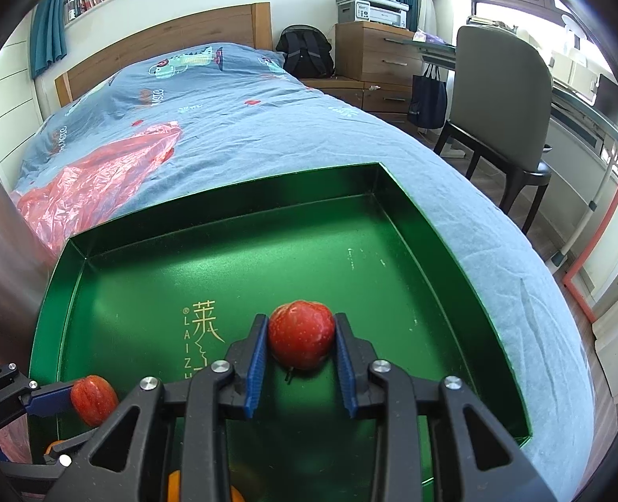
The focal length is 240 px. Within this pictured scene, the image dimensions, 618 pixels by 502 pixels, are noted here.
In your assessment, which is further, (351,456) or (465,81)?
(465,81)

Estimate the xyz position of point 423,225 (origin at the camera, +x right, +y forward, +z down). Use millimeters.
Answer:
(74, 145, -17)

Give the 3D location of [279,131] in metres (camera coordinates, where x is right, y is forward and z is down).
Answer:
(-0.042, 0.324, -0.175)

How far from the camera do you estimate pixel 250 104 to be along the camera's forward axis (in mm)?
486

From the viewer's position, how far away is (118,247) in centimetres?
17.3

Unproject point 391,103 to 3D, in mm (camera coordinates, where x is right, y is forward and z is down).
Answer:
(549, 1324, -974)

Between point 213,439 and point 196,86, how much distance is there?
1.134 metres

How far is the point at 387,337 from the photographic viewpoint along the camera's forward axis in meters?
0.126

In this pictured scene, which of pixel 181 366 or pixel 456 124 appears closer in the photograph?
pixel 181 366

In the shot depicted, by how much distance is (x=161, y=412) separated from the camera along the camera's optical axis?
0.054 m

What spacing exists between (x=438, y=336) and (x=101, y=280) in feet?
0.847

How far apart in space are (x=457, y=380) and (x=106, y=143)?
0.763 m

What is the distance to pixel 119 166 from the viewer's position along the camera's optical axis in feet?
0.942

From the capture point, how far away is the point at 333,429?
9.4cm

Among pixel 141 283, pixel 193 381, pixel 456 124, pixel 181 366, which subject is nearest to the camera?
pixel 193 381

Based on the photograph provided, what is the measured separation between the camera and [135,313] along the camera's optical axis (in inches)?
5.25

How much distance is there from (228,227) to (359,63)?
1513 mm

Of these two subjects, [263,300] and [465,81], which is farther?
[465,81]

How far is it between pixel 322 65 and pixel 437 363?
1613mm

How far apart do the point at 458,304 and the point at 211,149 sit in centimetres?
32.4

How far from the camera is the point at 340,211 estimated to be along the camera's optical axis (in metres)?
0.192

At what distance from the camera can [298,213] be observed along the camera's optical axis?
19.1cm

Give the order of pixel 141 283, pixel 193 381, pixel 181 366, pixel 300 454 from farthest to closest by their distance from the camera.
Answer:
pixel 141 283, pixel 181 366, pixel 300 454, pixel 193 381
